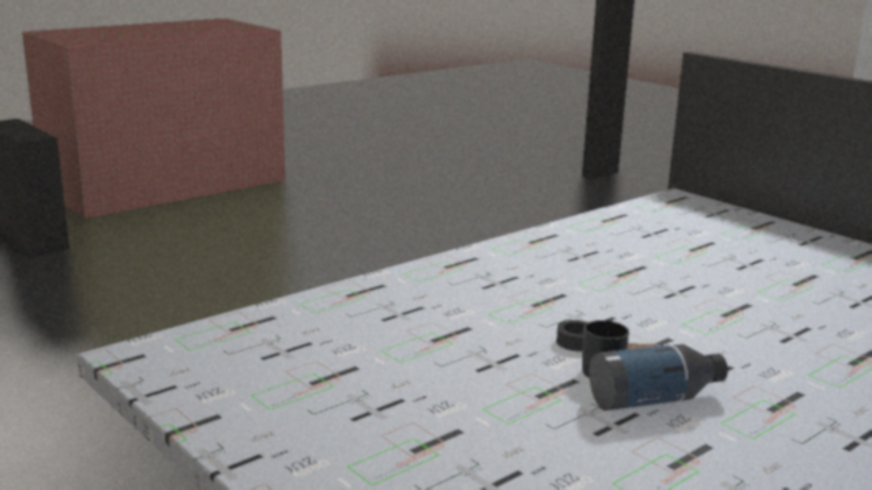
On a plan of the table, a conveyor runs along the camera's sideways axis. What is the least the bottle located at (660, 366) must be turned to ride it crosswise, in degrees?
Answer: 73°
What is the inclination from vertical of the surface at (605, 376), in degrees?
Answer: 1°
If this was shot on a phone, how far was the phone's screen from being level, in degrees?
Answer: 70°
